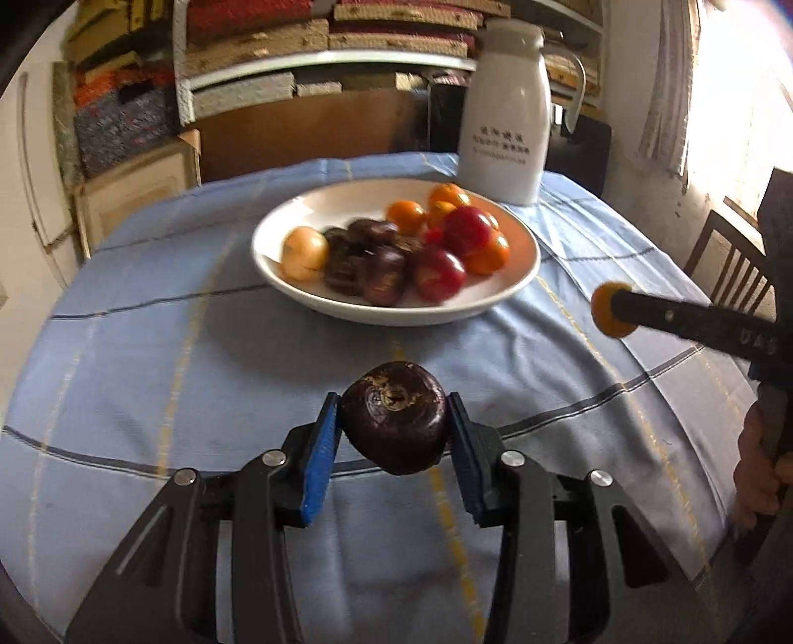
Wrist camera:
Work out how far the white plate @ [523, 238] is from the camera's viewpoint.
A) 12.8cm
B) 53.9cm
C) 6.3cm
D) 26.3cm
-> D)
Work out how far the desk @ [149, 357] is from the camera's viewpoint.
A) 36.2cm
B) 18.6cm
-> B)
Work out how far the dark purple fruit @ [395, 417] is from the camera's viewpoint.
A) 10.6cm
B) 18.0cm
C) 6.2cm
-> A)
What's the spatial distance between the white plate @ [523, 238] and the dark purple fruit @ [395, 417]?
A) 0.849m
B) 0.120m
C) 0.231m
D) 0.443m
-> C)
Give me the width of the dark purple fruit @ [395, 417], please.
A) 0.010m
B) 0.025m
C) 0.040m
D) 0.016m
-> C)
